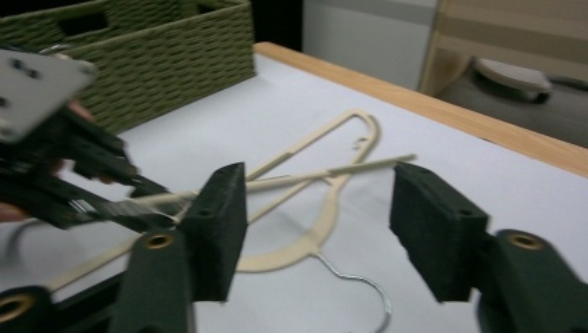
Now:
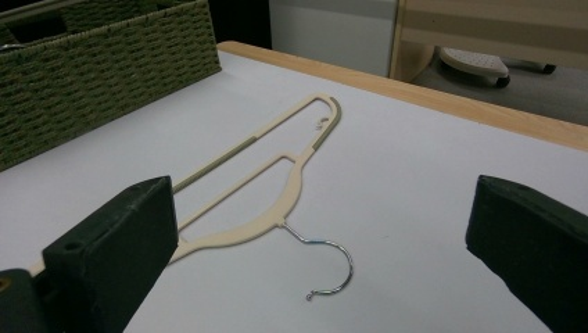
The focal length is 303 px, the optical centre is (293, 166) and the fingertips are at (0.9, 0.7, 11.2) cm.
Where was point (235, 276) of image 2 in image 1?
[268, 307]
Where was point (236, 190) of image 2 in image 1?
[269, 211]
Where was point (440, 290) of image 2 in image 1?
out of view
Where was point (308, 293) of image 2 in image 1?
out of view
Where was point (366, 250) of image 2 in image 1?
[404, 294]
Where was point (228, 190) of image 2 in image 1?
[261, 210]
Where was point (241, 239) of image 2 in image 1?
[275, 266]
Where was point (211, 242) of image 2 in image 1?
[245, 265]
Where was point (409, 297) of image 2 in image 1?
out of view
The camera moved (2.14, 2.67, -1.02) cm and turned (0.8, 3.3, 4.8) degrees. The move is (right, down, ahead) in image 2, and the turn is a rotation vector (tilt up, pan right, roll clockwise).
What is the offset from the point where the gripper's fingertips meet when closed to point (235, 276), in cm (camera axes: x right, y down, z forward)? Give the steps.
Match in image 1: (268, 307)
Lens distortion: small
With the camera's turn undone = (268, 307) rotated by (-0.8, -3.3, -4.8) degrees = (262, 315)
Disparity in y = 315 − 276 = 39 px
Pixels from centre = 315 − 166 = 149 px
Depth = (focal length × move down − pixels from centre × move ahead) ÷ disparity = (303 × 2.67 − 149 × (-1.02)) ÷ 39 = (809.01 − (-151.98)) ÷ 39 = 960.99 ÷ 39 = 24.6 cm
Right of the camera = (x − centre x) × depth ÷ focal length = (235 − 293) × 24.6 ÷ 303 = -4.7 cm
Down from the camera = (y − centre y) × depth ÷ focal length = (276 − 166) × 24.6 ÷ 303 = 8.9 cm
From the fingertips = (right, down, depth) − fingertips = (-4.7, 8.9, 24.6) − (0.9, 0.7, 11.2) = (-5.6, 8.2, 13.4) cm
Between the fingers? no
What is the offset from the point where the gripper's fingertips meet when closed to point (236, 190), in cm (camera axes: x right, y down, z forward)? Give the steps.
Match in image 1: (269, 211)
Lens distortion: small
With the camera's turn undone = (269, 211) rotated by (-0.8, -3.3, -4.8) degrees = (255, 218)
Disparity in y = 218 − 190 = 28 px
Pixels from centre = 218 − 166 = 52 px
Depth = (focal length × move down − pixels from centre × move ahead) ÷ disparity = (303 × 2.67 − 52 × (-1.02)) ÷ 28 = (809.01 − (-53.04)) ÷ 28 = 862.05 ÷ 28 = 30.8 cm
Right of the camera = (x − centre x) × depth ÷ focal length = (236 − 293) × 30.8 ÷ 303 = -5.8 cm
Down from the camera = (y − centre y) × depth ÷ focal length = (190 − 166) × 30.8 ÷ 303 = 2.4 cm
From the fingertips = (right, down, depth) − fingertips = (-5.8, 2.4, 30.8) − (0.9, 0.7, 11.2) = (-6.7, 1.7, 19.6) cm
Between the fingers? no
